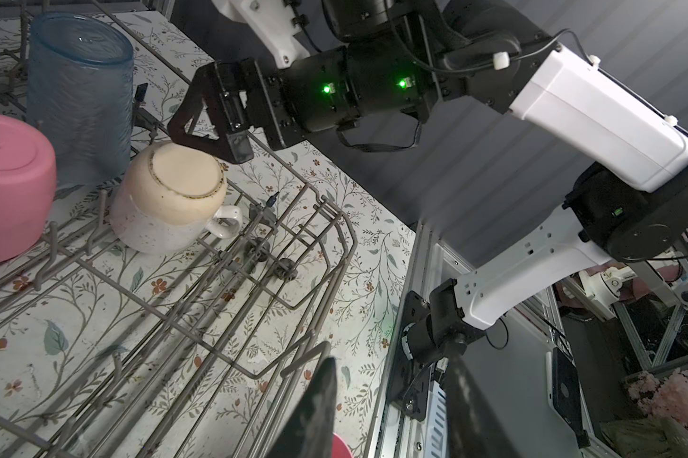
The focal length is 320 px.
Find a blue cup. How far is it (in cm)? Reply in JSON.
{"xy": [80, 56], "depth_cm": 26.4}
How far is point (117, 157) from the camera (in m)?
0.34
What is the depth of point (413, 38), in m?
0.23
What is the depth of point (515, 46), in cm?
21.0
